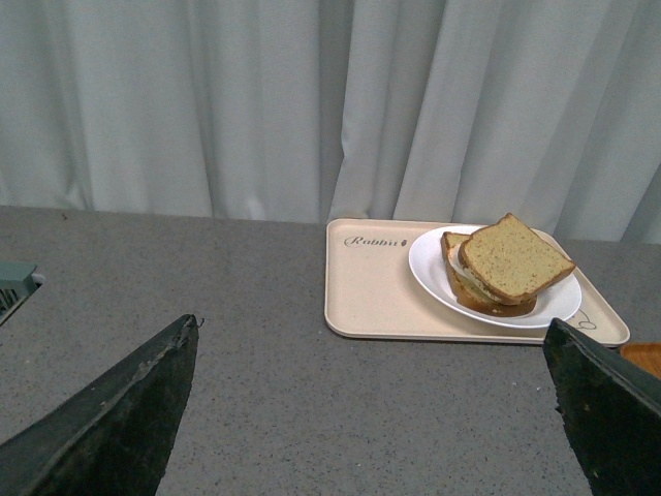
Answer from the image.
What's the depth of point (490,390) in this frame? Tell me briefly. Answer: Maybe 16.8 inches.
What's the depth of point (315,402) in this frame? Tell me briefly. Answer: Maybe 15.9 inches.
What's the depth of point (500,350) in this frame? Tell me briefly. Answer: Maybe 18.8 inches.
What's the depth of point (38,219) in this frame? Tell me briefly. Answer: Maybe 26.4 inches.
